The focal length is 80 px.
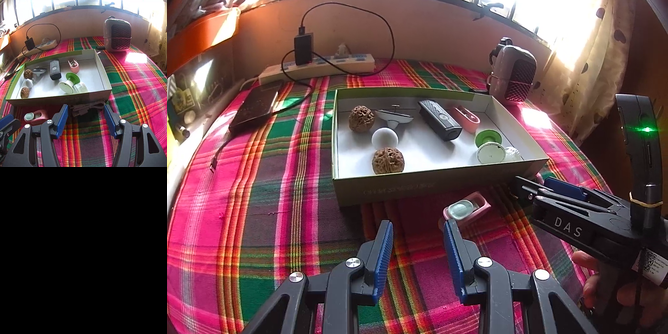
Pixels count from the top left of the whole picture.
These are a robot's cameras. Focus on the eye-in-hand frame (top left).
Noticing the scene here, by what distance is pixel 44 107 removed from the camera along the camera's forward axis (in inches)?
5.62

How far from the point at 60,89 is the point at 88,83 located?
64 millimetres

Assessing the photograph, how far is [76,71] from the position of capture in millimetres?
198

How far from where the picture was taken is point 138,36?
1.331 ft

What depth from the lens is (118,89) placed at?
0.159 meters

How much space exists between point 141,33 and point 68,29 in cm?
53.8

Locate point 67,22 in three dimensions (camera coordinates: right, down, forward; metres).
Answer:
(-0.096, -0.360, 0.360)

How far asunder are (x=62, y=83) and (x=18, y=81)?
0.164 meters

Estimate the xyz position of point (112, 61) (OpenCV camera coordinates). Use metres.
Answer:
(0.089, -0.070, 0.231)

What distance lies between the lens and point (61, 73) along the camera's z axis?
207mm

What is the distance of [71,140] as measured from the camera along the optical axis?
0.333 ft

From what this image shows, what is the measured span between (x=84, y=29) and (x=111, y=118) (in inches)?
19.30

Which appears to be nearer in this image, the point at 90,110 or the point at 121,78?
the point at 90,110

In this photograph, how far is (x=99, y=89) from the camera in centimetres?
16.4

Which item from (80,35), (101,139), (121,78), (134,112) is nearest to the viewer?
(101,139)

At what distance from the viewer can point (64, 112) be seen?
9.5 cm

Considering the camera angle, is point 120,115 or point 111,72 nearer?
point 120,115
